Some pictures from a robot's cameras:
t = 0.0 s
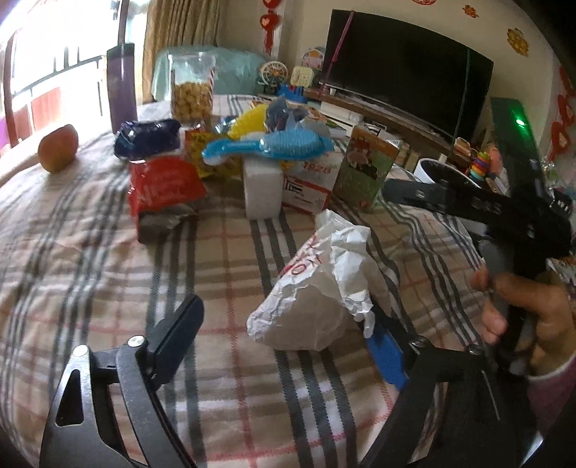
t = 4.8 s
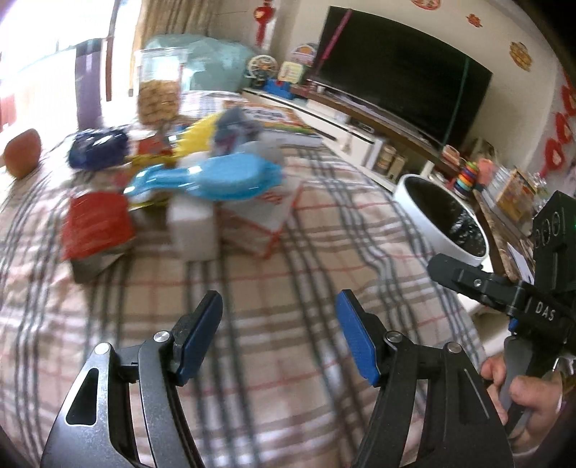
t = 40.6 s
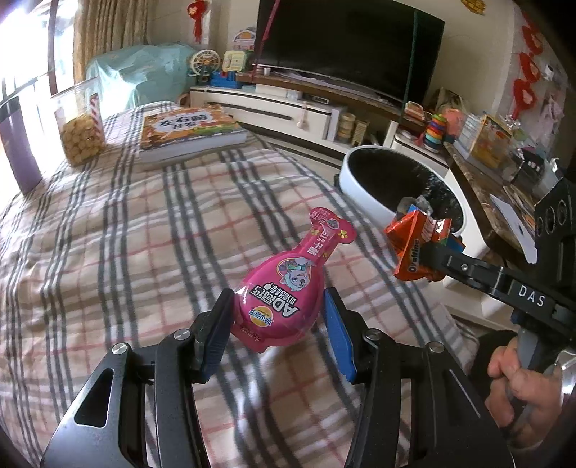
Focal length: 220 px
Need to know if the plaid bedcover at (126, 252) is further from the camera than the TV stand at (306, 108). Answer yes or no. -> no
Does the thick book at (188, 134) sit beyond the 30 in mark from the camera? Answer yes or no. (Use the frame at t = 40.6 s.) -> no
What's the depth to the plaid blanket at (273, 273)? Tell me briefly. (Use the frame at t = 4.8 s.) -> Maybe 6.6 in.
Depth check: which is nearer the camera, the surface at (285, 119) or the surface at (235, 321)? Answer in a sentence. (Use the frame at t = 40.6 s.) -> That's the surface at (235, 321).
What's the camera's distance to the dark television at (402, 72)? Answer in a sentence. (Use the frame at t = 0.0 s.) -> That's 39.6 in.
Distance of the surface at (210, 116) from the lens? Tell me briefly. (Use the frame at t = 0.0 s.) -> Maybe 16.1 in.
